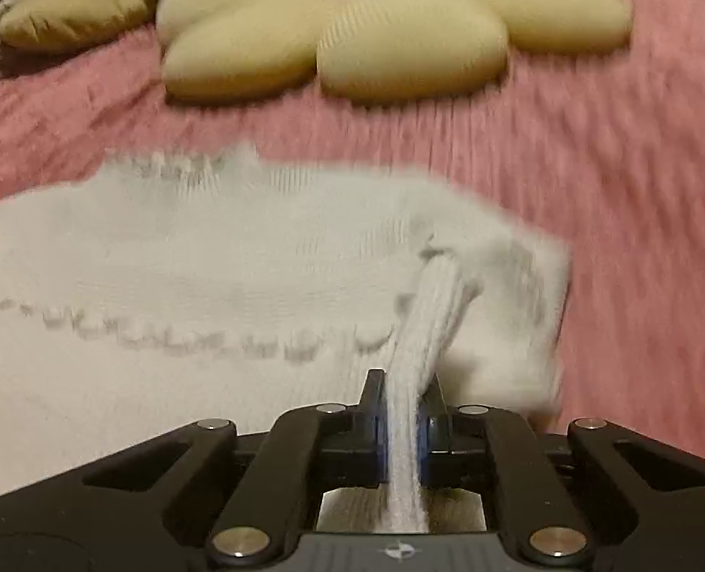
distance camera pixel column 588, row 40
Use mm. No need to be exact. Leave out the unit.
388
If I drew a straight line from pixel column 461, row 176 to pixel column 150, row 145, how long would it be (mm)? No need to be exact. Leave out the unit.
254
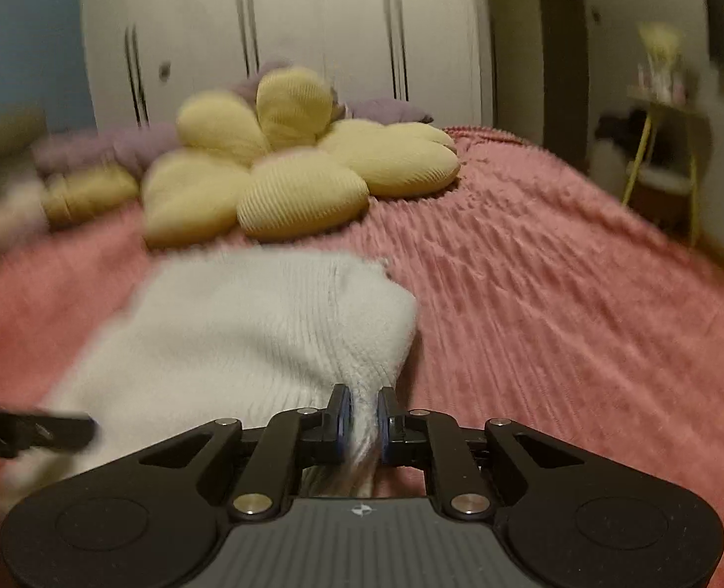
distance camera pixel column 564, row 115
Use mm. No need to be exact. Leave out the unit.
2698
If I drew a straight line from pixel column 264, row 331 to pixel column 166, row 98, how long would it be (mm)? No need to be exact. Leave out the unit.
2356
